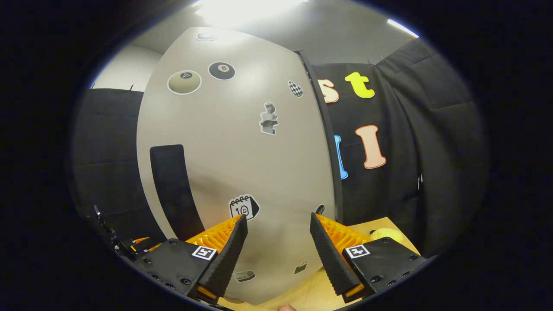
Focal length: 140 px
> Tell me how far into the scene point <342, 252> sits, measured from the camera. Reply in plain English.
It's 2.4in away.
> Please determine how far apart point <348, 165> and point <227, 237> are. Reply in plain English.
31.9in
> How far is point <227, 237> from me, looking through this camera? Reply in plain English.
Maybe 3.5in.
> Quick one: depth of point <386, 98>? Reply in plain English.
27.5in from the camera.
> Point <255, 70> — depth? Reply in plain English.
Roughly 7.3in from the viewpoint.
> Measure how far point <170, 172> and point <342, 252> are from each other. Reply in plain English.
I get 6.0in.
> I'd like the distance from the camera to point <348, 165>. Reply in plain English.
The depth is 29.4in.
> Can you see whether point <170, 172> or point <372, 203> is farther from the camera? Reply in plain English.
Point <372, 203>.
